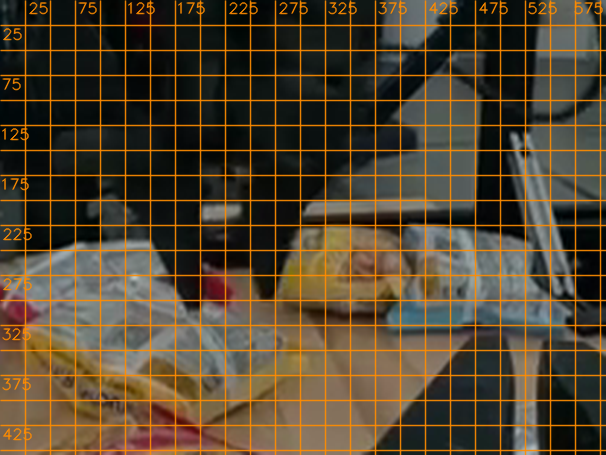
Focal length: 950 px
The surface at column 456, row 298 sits 664 millimetres from the camera.
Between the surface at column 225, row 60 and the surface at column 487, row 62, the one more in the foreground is the surface at column 225, row 60.
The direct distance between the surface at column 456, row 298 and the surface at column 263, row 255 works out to 160 millimetres.
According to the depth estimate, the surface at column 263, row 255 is 577 millimetres from the camera.
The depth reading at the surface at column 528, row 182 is 802 millimetres.
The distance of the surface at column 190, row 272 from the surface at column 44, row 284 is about 160 millimetres.
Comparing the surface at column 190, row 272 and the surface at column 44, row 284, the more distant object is the surface at column 44, row 284.
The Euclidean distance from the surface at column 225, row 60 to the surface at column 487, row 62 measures 362 millimetres.
